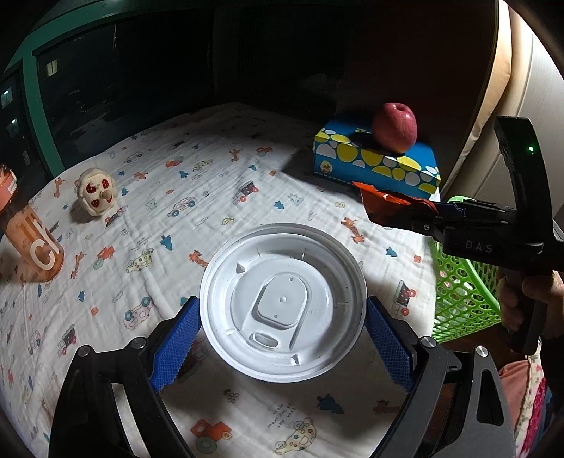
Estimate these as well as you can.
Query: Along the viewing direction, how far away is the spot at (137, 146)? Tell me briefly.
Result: Roughly 45.1 cm from the viewpoint.
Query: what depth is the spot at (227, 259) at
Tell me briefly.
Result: 12.8 cm, roughly.
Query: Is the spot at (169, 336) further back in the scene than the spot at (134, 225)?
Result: no
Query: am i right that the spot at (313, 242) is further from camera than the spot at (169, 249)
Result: no
